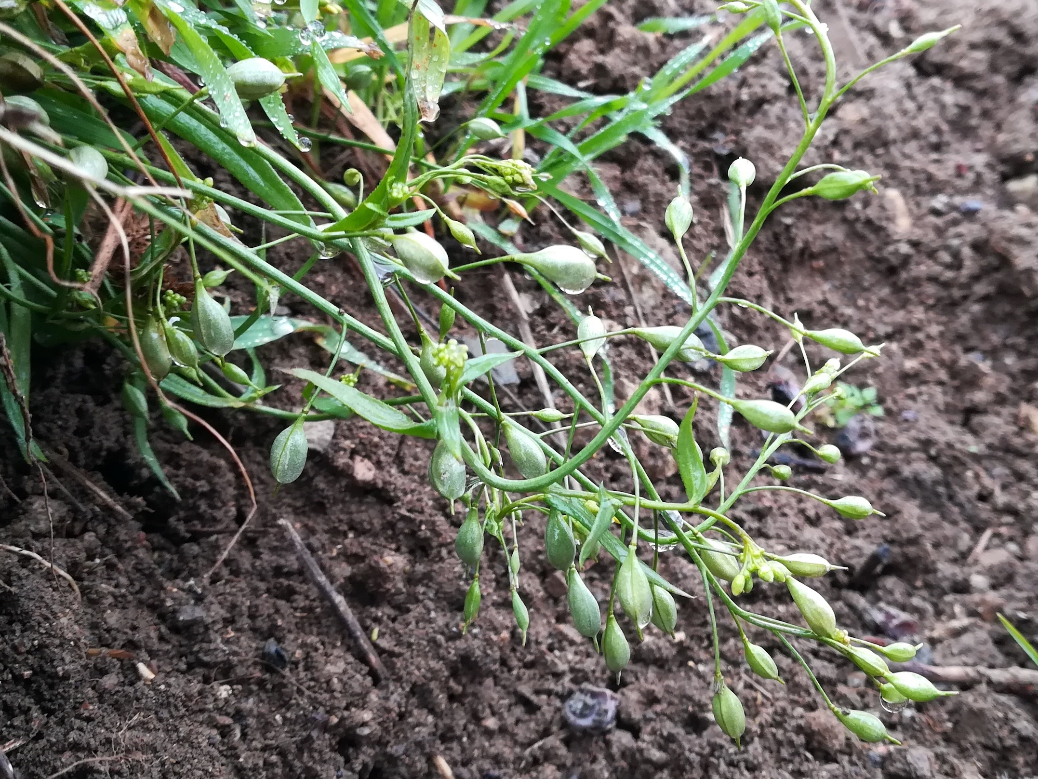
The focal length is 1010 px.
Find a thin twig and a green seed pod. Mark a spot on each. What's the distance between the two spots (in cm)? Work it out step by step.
Thin twig: pixel (335, 601), depth ≈ 13.4 cm
Green seed pod: pixel (563, 267), depth ≈ 11.1 cm
Offset across the image ≈ 5.1 cm
Depth offset = 13.4 - 11.1 = 2.3 cm
Distance = √(offset across the image² + depth offset²) = √(5.1² + 2.3²) = 5.6 cm
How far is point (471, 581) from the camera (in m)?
0.14
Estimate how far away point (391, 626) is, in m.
0.14
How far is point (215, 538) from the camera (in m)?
0.14
